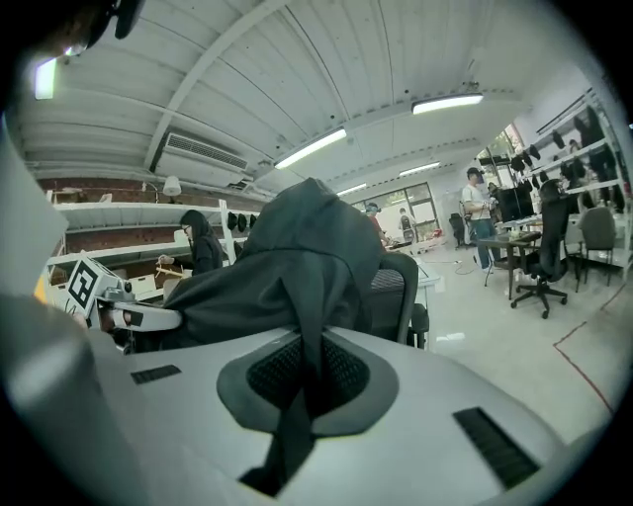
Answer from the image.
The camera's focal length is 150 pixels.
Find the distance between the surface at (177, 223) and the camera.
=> roughly 1.7 m
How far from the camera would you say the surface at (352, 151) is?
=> roughly 3.0 m
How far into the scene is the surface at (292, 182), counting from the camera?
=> roughly 3.9 m
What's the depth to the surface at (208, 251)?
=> roughly 0.9 m
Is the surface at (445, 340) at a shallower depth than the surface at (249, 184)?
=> yep
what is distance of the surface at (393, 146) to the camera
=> roughly 2.9 m
